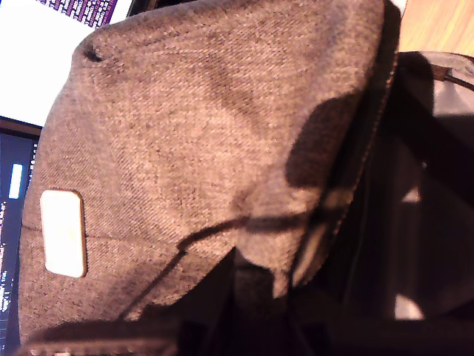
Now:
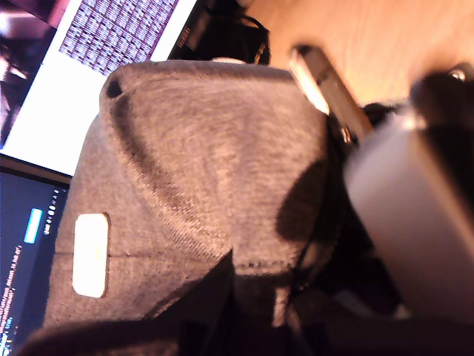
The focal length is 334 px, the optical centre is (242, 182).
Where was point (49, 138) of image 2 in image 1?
[20, 88]
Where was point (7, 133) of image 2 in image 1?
out of view
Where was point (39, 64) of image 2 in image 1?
out of view
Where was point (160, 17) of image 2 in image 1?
out of view
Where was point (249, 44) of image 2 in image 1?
out of view
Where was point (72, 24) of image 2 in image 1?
out of view
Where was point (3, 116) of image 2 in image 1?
out of view
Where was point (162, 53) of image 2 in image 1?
out of view
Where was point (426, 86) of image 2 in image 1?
moved
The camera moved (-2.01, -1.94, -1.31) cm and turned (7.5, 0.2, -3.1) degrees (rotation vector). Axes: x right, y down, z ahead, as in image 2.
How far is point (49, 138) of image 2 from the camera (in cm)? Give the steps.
In image 1: (20, 88)
Lens distortion: small
Corrected for the turn = (20, 88) rotated by (-7.5, -0.2, 3.1) degrees = (29, 122)
Disparity in x = 29 - 49 = -20 px
Pixels from centre = 29 - 242 = -213 px
Depth = (focal length × move right - pixels from centre × move ahead) / disparity = (334 × (-2.01) - (-213) × (-1.31)) / (-20) = (-671.34 - 279.03) / (-20) = -950.37 / (-20) = 47.5 cm
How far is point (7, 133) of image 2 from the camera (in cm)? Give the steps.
In image 1: out of view, so can't triangulate
Depth by eye ≈ 44.4 cm
